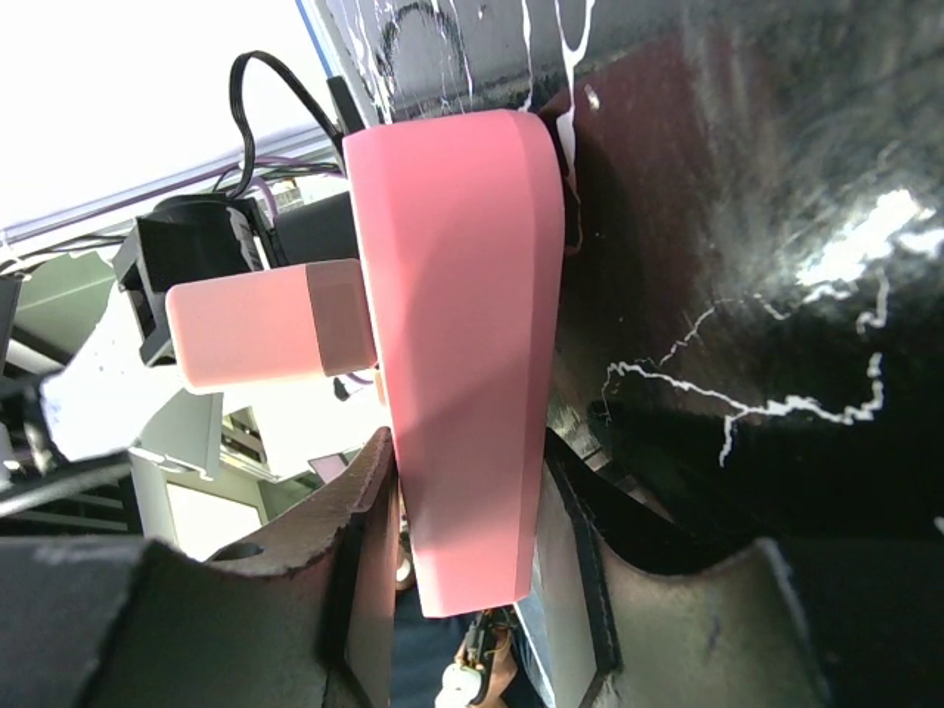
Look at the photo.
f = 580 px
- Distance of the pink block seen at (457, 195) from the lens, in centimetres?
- About 7.9 centimetres.
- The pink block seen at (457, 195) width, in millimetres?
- About 28 millimetres.
